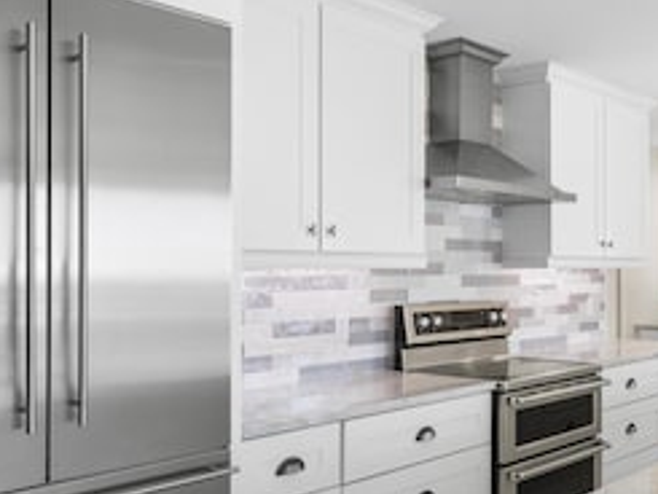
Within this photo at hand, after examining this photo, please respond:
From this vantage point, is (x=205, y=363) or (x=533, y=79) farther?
(x=533, y=79)

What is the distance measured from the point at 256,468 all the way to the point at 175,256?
665mm

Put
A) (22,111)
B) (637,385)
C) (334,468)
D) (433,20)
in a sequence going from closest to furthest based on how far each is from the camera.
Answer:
(22,111), (334,468), (433,20), (637,385)

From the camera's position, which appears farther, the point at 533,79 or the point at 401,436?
the point at 533,79

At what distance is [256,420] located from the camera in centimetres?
251

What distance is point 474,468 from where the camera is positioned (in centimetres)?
307

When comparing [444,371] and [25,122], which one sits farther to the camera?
[444,371]

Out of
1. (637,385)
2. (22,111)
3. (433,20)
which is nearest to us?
(22,111)

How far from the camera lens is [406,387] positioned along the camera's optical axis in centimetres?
304

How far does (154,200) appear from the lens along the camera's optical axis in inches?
85.0

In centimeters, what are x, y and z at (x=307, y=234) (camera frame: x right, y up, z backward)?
(-5, 4, -290)

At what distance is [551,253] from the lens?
3968 millimetres

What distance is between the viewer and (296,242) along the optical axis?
286 centimetres

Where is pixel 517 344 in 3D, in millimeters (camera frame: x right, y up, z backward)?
(1045, -546, -4421)

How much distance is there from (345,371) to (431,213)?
895 millimetres

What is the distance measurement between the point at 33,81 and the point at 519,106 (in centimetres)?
263

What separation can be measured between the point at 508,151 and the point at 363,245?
1.34 meters

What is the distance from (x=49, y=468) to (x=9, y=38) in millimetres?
928

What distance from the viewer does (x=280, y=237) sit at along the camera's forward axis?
2816mm

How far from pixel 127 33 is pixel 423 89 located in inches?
59.0

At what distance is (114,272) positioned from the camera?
2084mm

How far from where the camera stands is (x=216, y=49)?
230 cm

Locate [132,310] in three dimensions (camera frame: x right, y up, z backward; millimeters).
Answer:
(-442, -155, -2111)
